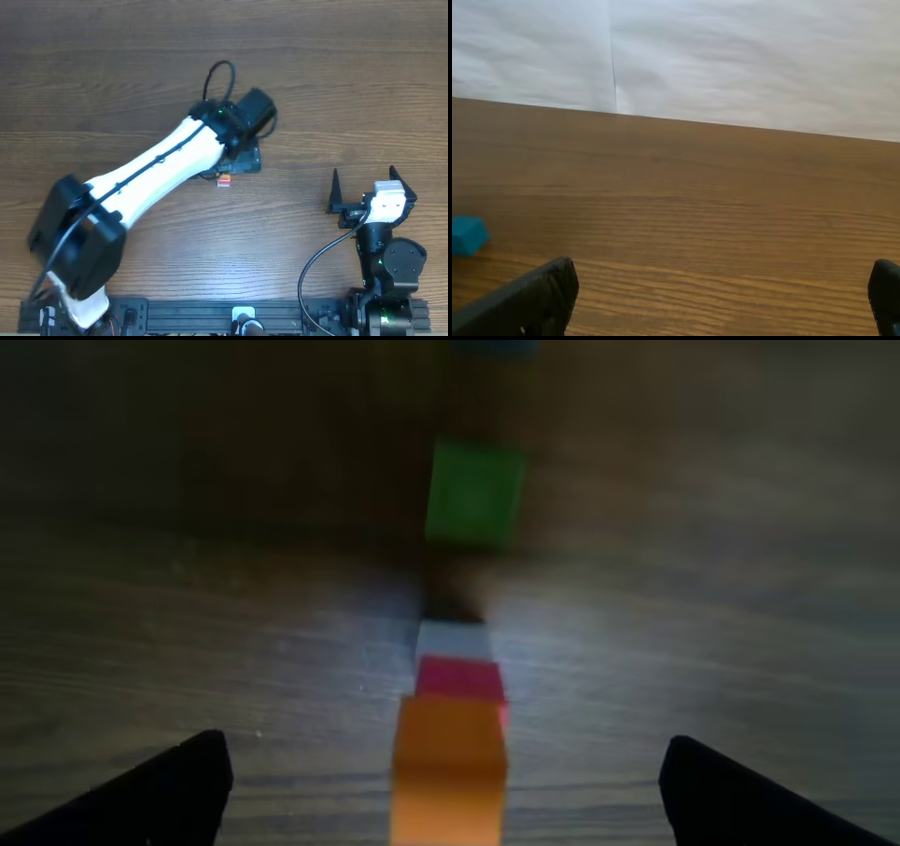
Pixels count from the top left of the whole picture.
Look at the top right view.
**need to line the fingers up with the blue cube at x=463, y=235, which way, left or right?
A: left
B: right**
A: left

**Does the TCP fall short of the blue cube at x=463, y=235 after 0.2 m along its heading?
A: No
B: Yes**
A: No

